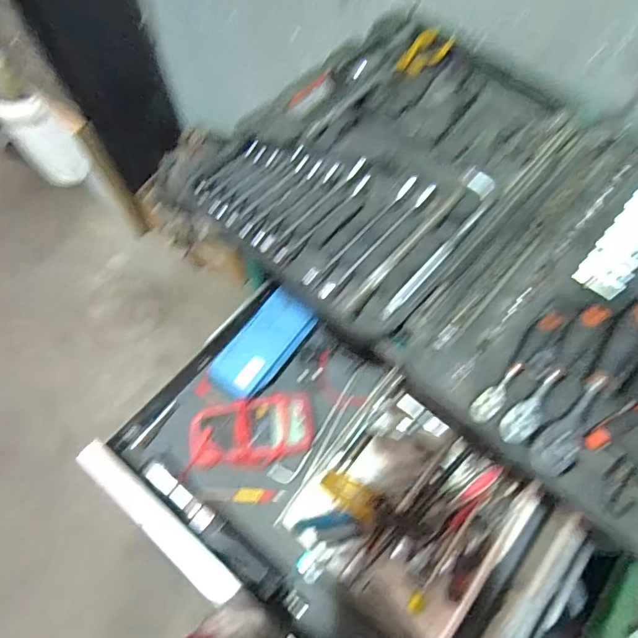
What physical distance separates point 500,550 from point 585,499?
0.226 metres

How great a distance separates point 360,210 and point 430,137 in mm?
171

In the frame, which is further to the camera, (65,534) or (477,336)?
(65,534)

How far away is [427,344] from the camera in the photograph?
512 mm

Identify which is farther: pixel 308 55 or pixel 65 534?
pixel 65 534

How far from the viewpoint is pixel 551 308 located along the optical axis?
533mm

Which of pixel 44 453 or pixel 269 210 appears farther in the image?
pixel 44 453

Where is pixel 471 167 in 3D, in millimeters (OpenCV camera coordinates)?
(211, -211, 645)

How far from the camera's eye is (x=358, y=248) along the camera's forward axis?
0.582 meters

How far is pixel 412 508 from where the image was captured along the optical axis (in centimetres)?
65.3

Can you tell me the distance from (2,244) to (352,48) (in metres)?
1.726

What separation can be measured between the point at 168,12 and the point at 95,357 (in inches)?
43.20

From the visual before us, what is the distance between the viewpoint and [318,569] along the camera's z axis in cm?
62.8

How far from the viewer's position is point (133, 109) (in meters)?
1.393

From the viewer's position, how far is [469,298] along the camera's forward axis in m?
0.542

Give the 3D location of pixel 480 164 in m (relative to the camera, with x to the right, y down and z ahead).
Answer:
(0.229, -0.219, 0.657)

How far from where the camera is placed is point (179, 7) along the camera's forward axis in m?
1.255

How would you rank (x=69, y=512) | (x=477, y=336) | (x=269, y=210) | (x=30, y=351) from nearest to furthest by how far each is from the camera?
(x=477, y=336), (x=269, y=210), (x=69, y=512), (x=30, y=351)

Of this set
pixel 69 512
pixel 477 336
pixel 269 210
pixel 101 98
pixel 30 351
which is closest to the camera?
pixel 477 336

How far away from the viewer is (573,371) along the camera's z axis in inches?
19.93

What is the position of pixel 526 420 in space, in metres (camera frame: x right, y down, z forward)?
(0.214, 0.105, 0.479)

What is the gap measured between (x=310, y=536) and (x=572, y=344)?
421 mm

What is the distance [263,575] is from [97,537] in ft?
3.289
